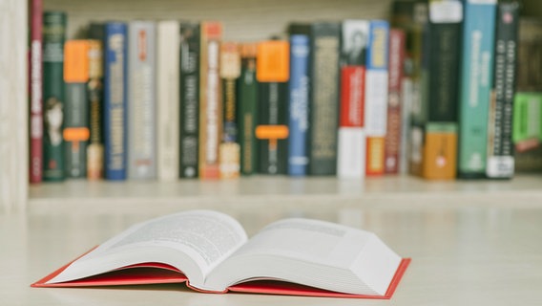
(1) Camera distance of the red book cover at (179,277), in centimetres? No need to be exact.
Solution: Seen from the camera, the red book cover at (179,277) lies at a depth of 126 centimetres.
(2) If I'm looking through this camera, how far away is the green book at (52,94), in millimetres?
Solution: The range from the camera to the green book at (52,94) is 1834 millimetres.
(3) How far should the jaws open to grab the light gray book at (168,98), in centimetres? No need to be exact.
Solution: The physical width of the light gray book at (168,98) comes out to 3 centimetres.
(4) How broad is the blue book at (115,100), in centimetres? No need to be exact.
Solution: For the blue book at (115,100), the width is 3 centimetres.
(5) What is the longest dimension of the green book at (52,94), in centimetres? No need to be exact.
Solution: The real-world length of the green book at (52,94) comes to approximately 22 centimetres.
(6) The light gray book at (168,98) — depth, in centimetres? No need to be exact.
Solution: The camera is separated from the light gray book at (168,98) by 185 centimetres.
